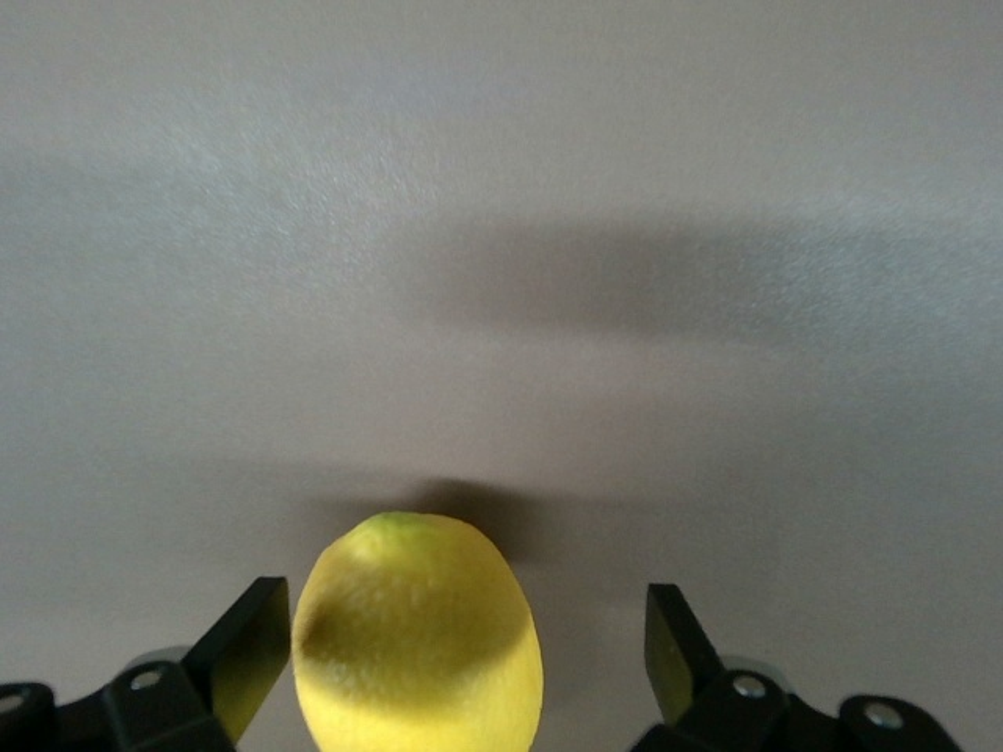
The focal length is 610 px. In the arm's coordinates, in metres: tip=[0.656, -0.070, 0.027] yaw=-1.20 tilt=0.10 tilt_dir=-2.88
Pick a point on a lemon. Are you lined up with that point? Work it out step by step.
Lemon: at (416, 646)
Spot straight below the gripper: (468, 612)
Gap right in the picture ≈ -0.010 m
Gap up in the picture ≈ 0.008 m, ignoring height (the point only appears below the landing spot because of the viewpoint)
Picture right, in the arm's axes = (cos(yaw), sin(yaw)) = (cos(-1.20), sin(-1.20)) = (0.362, -0.932)
Picture up, in the arm's axes = (-sin(yaw), cos(yaw)) = (0.932, 0.362)
Move = gap right * picture right + gap up * picture up = -0.010 * (0.362, -0.932) + 0.008 * (0.932, 0.362) = (0.004, 0.012) m
Target = tip + move = (0.656, -0.070) + (0.004, 0.012) = (0.660, -0.058) m
Distance to move = sqrt(0.004^2 + 0.012^2) = 0.013 m
Lined up (within 0.02 m)? 0.013 < 0.02, so yes
